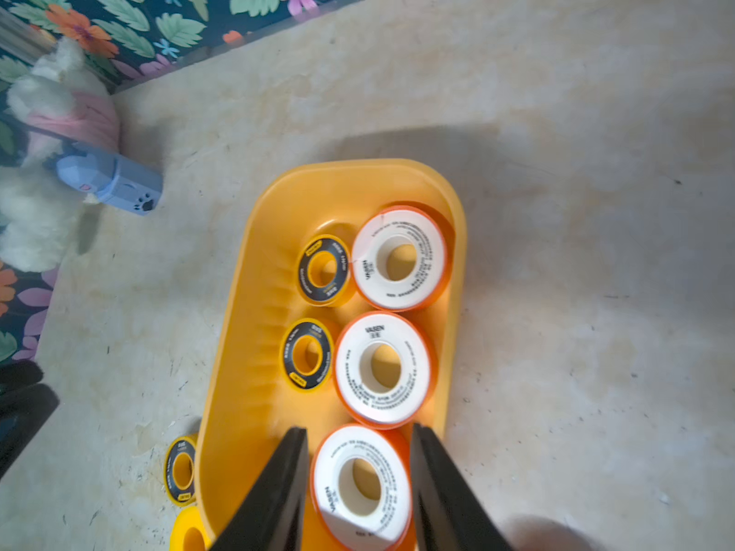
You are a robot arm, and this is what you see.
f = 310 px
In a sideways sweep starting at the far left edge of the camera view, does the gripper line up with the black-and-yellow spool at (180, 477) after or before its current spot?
Before
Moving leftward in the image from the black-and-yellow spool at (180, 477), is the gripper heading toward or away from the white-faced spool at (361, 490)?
Away from
